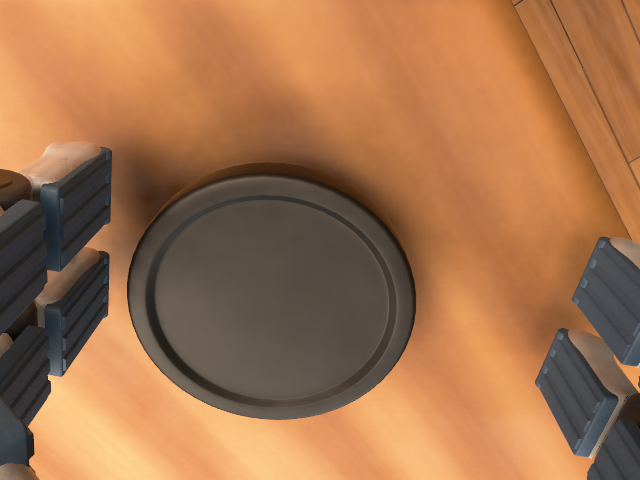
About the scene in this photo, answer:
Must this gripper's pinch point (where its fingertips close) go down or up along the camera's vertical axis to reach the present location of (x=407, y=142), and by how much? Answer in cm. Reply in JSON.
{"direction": "up", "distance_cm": 3.4}

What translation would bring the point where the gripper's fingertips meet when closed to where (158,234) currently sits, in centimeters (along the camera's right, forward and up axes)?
(-4.5, -1.2, 1.1)

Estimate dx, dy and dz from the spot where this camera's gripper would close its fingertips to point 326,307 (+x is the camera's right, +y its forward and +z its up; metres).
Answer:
(-0.004, -0.002, -0.008)

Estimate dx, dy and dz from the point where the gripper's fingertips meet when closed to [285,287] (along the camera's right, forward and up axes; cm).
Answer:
(-1.5, -0.4, -0.3)

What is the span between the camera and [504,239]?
0.158 meters

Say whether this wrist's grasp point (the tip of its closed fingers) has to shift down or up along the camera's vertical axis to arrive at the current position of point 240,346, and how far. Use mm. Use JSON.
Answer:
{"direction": "down", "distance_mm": 19}

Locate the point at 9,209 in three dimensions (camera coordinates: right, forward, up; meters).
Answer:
(-0.054, 0.099, 0.005)

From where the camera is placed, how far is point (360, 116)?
0.143 metres

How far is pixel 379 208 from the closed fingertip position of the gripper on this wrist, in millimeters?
21

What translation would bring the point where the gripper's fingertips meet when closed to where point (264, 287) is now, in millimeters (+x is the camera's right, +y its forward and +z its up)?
(-20, -4, -3)

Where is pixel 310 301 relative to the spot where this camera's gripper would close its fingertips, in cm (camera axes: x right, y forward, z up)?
(-0.8, -0.2, -0.7)

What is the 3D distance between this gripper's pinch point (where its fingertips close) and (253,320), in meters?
0.026

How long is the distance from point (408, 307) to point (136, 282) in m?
0.069

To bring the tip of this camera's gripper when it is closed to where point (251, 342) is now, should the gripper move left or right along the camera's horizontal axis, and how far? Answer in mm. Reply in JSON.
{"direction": "left", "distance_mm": 24}

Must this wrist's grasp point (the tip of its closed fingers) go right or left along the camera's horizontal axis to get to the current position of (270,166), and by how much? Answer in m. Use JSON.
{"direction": "left", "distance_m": 0.018}

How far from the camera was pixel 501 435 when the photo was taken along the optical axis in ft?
0.621

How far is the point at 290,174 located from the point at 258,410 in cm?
7.0

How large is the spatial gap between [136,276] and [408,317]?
0.227 feet

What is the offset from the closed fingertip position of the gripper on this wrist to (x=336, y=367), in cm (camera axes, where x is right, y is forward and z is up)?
(-0.2, 0.7, -2.6)

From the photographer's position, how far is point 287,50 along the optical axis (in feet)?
0.448
